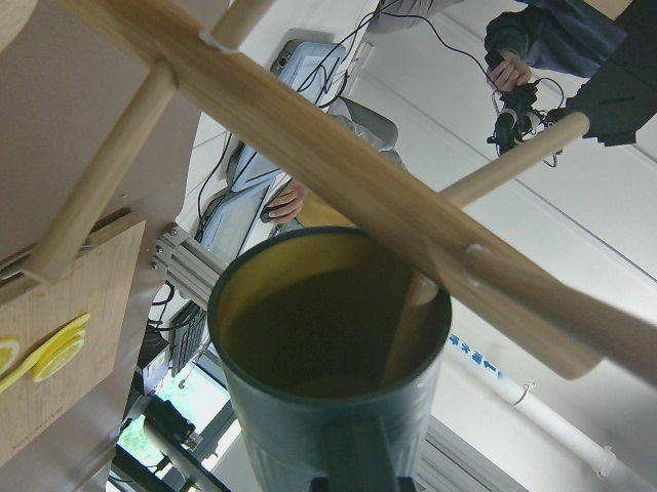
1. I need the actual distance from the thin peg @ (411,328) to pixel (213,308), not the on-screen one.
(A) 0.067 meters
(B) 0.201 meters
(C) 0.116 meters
(A) 0.067 meters
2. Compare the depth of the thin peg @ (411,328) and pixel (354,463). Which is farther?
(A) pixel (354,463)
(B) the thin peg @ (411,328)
(B) the thin peg @ (411,328)
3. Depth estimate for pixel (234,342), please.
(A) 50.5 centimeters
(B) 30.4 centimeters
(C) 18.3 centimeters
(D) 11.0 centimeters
(C) 18.3 centimeters
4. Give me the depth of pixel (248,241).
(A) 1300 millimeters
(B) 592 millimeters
(A) 1300 millimeters
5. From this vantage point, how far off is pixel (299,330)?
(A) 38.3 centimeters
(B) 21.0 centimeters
(B) 21.0 centimeters
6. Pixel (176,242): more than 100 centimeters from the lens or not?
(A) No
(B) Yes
(A) No
